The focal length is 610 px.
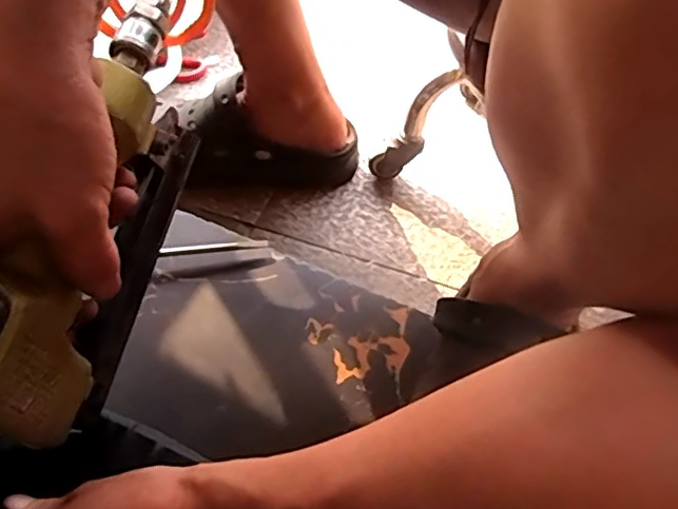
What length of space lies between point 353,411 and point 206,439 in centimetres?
10.0

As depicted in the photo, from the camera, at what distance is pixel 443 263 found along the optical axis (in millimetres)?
587

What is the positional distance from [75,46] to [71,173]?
46mm

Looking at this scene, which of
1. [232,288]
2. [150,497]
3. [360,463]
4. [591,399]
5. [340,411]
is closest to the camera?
[591,399]

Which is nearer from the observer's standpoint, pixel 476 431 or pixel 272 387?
pixel 476 431

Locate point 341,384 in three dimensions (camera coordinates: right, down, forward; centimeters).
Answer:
(0.2, 9.1, 43.4)

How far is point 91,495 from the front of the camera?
283 millimetres

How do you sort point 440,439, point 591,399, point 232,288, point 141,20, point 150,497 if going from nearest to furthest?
point 591,399 → point 440,439 → point 150,497 → point 141,20 → point 232,288

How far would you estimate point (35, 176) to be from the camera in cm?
21.9

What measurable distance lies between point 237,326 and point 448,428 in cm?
28.2

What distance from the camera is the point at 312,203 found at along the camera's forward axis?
0.627m

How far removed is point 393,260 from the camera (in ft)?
1.923

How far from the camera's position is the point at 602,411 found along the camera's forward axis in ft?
0.533

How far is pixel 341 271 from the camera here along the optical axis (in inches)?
22.64

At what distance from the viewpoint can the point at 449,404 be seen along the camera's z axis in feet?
0.685

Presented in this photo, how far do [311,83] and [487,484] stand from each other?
0.453m

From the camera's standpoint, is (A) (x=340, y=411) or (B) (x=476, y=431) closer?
(B) (x=476, y=431)

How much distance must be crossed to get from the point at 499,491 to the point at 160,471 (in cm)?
16.9

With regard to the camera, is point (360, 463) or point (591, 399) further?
point (360, 463)

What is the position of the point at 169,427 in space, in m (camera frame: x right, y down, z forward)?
(-0.113, 0.115, 0.410)

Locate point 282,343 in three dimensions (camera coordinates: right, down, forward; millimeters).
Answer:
(-42, 65, 450)

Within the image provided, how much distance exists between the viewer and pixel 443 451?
190mm

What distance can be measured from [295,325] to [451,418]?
26.9 centimetres
